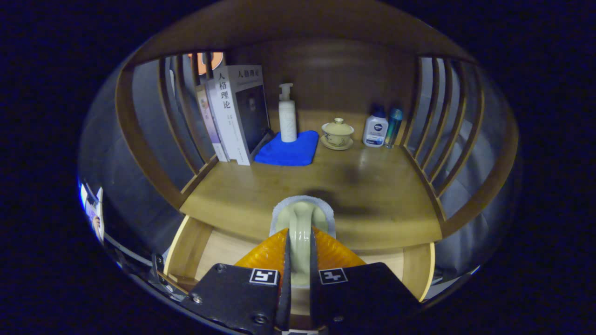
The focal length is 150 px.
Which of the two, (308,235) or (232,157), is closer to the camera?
(308,235)

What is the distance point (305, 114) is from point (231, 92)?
0.742 ft

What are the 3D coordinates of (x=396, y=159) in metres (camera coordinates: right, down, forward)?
(0.256, -0.032, 0.348)

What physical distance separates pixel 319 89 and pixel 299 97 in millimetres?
60

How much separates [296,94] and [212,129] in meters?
0.237

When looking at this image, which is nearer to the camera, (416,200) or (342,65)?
(416,200)

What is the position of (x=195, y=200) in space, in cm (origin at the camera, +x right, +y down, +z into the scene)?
(-22.4, 7.3, 25.0)

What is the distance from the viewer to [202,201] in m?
0.251

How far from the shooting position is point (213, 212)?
0.230 meters

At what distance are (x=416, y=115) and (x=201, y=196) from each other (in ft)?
1.817

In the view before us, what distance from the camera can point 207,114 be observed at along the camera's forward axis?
0.255 m

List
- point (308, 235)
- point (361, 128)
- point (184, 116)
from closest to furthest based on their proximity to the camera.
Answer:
point (308, 235) < point (184, 116) < point (361, 128)

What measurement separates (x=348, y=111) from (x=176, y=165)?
466 mm

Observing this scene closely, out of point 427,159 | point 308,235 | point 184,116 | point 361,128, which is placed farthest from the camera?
point 361,128

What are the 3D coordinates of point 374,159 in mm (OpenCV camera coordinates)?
(183, -31, 351)

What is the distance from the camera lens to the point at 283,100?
1.125 ft

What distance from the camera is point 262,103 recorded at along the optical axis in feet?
1.167

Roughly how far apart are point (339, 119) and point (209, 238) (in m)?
0.493

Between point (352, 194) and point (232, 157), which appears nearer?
point (352, 194)

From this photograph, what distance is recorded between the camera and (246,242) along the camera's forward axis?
0.981 ft

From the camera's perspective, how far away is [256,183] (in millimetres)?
294

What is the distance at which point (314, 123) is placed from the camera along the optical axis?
0.413m

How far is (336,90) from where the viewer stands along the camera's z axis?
1.074ft
